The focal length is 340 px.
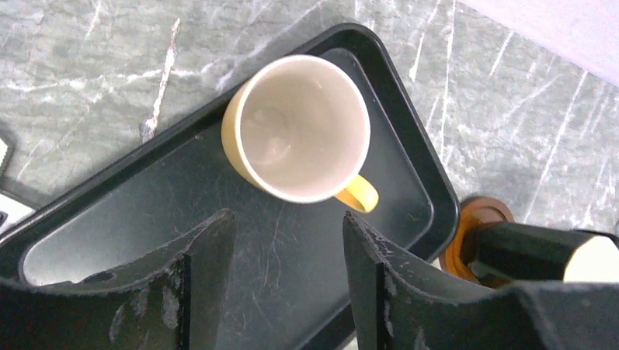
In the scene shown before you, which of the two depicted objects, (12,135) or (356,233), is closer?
(356,233)

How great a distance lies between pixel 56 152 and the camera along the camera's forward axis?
22.5cm

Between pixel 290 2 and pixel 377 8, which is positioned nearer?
pixel 290 2

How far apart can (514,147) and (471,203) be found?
0.102 m

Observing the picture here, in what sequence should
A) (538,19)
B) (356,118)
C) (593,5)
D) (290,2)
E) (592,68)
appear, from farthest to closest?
(592,68), (538,19), (593,5), (290,2), (356,118)

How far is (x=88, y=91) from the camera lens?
0.229m

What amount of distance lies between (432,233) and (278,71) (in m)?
0.253

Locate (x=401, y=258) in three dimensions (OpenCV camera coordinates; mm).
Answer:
(25, 23, 91)

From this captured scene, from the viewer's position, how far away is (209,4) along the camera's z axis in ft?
0.842

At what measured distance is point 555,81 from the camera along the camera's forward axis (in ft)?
1.405

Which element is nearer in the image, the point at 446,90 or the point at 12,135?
the point at 12,135

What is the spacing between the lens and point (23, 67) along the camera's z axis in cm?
21.4

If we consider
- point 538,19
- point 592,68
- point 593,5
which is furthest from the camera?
point 592,68

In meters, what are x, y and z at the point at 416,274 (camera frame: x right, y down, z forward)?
(0.025, 0.023, 0.079)

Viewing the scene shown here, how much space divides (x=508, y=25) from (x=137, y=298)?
1.500 ft

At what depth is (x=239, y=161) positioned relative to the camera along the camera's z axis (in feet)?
0.600

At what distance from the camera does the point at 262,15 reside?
274mm

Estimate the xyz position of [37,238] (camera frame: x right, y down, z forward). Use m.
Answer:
(-0.185, 0.043, 0.221)

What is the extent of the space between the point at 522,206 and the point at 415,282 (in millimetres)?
425

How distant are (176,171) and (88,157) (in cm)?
6.0

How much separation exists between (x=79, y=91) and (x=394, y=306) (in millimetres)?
253

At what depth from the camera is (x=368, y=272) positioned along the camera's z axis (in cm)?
9.5

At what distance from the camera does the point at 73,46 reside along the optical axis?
22.4 centimetres
